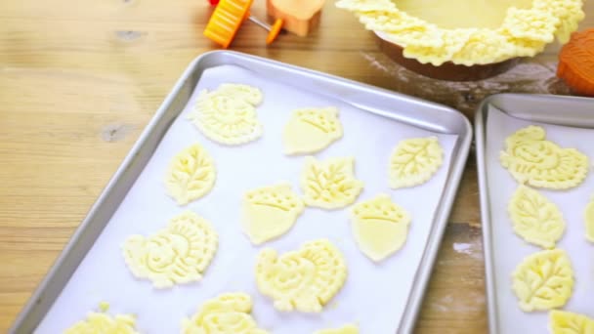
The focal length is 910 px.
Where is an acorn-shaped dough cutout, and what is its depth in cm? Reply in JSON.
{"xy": [379, 227], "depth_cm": 77.5}
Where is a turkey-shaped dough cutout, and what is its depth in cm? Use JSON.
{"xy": [173, 251], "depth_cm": 77.1}
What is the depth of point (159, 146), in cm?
84.7
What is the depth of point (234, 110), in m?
0.87
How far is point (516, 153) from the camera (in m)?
0.82
